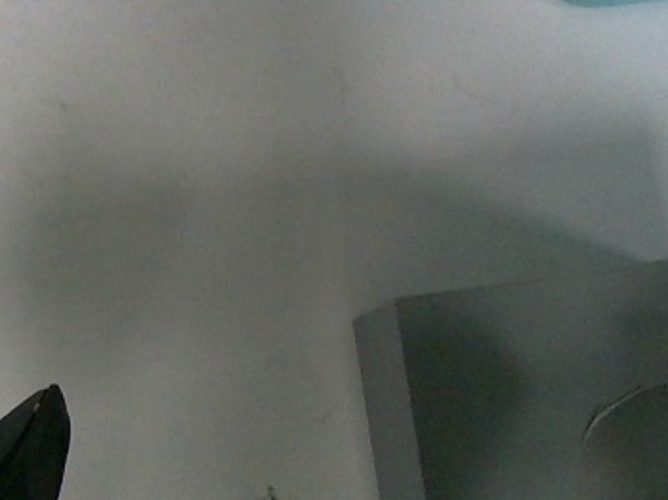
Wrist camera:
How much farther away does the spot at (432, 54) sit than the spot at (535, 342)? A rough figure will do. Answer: Approx. 9 cm.
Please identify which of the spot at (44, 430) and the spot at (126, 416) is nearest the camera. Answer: The spot at (44, 430).
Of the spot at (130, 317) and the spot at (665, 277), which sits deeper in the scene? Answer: The spot at (130, 317).
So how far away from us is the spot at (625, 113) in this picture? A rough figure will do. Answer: Approx. 22 cm.
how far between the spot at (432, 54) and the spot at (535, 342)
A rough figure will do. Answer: Approx. 11 cm.
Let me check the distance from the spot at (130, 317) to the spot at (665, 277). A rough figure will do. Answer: Approx. 13 cm.
